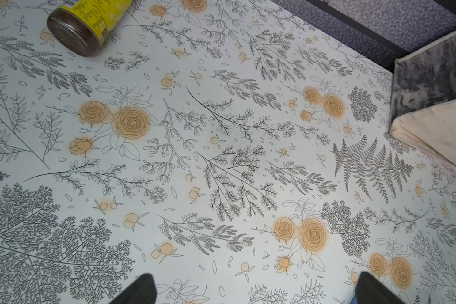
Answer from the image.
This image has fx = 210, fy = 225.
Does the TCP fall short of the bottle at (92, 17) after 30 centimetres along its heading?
nope
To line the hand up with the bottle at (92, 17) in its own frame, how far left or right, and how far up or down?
left by 17.1 centimetres; up by 12.1 centimetres
